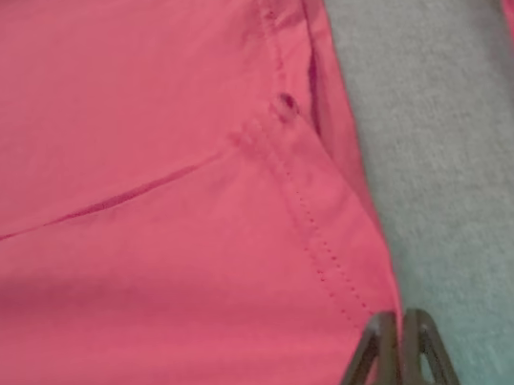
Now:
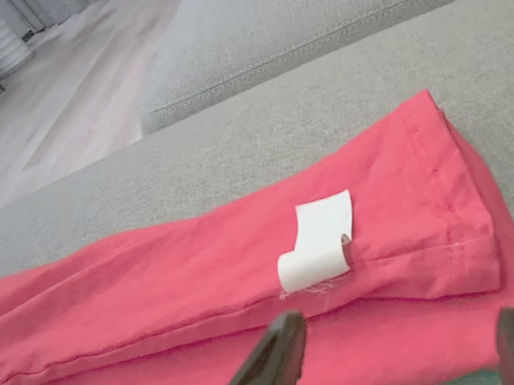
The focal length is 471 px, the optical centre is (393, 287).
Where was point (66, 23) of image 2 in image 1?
out of view
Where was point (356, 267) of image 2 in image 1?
moved
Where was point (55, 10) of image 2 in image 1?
out of view
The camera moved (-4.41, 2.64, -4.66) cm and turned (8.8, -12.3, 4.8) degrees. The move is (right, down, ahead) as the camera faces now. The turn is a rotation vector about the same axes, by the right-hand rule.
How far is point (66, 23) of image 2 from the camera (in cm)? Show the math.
Same point in image 1: out of view, so can't triangulate
Depth by eye ≈ 300.5 cm
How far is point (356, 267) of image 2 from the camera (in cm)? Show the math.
Same point in image 1: it moved, so can't triangulate
Depth by eye ≈ 17.0 cm
